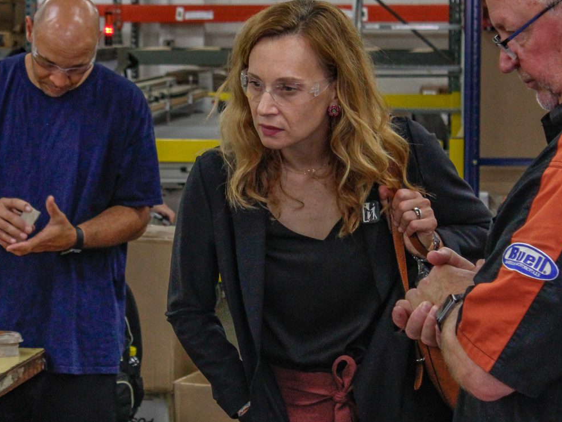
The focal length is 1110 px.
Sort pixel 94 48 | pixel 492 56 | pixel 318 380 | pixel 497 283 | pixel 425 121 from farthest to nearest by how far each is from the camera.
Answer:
pixel 425 121 → pixel 492 56 → pixel 94 48 → pixel 318 380 → pixel 497 283

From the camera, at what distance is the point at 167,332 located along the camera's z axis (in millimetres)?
4419

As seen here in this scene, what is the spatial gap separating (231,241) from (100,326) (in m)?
0.84

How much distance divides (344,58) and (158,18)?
6777 millimetres

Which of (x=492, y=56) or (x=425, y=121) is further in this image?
(x=425, y=121)

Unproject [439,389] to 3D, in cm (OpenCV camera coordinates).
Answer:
(28, 32, 200)

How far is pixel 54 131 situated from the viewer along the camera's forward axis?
9.20ft

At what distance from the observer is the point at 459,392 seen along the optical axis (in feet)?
5.79

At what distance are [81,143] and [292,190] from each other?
0.89 m

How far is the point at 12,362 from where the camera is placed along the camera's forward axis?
254cm

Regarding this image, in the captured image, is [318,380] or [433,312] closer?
[433,312]

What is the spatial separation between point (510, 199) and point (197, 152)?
5301mm

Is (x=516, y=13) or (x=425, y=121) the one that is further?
(x=425, y=121)

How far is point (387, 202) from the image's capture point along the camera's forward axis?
2.08m

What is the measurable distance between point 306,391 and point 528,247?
722 millimetres

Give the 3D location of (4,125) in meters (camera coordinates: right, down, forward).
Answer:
(-0.71, -0.22, 2.79)

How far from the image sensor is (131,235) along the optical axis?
9.43ft

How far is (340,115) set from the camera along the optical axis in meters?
2.12

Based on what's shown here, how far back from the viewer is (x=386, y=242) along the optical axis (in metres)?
2.08

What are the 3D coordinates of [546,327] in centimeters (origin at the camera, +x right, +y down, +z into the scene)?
(33, 14, 141)

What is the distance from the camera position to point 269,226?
208cm

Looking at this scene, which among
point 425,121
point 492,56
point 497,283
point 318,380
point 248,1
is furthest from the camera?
point 248,1

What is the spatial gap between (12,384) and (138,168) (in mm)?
722
